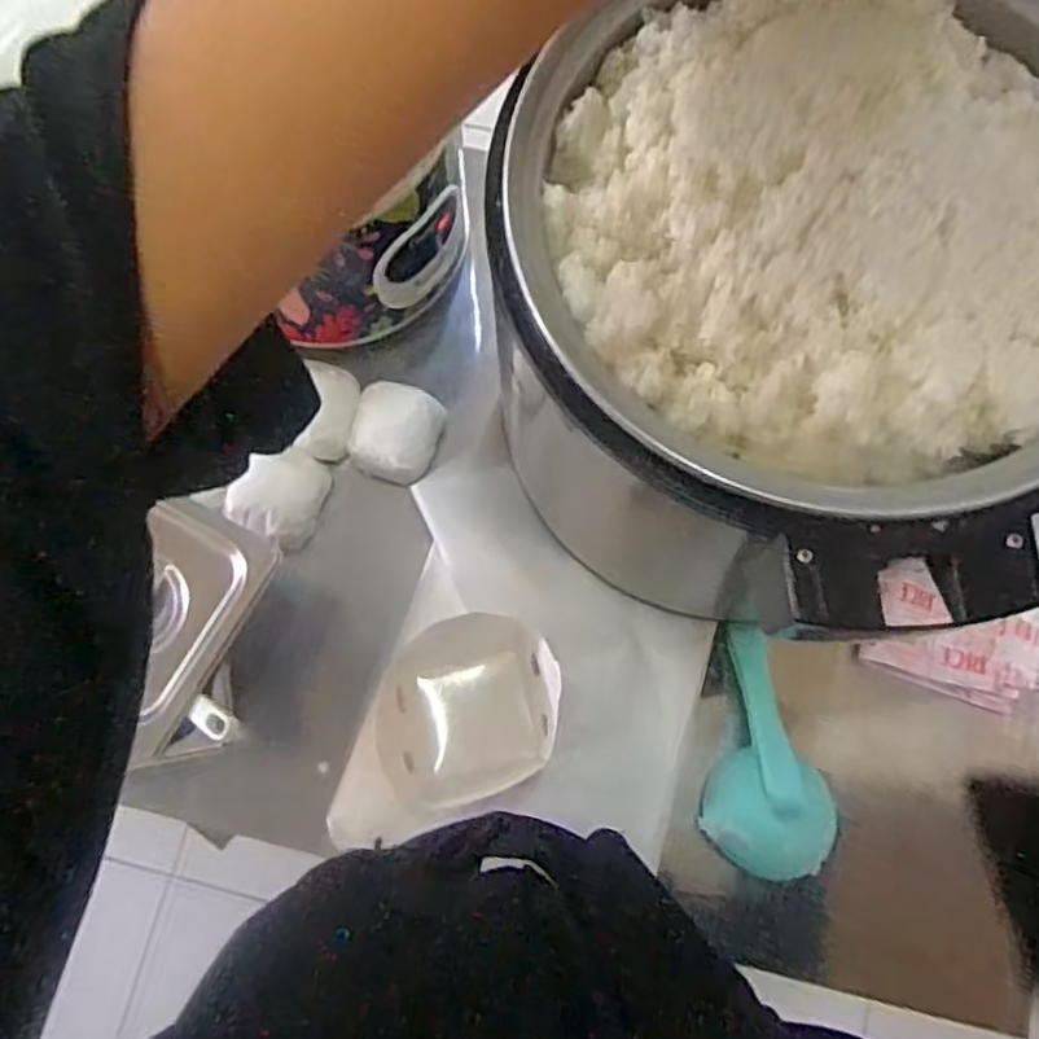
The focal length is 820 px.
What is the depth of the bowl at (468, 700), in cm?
63.6
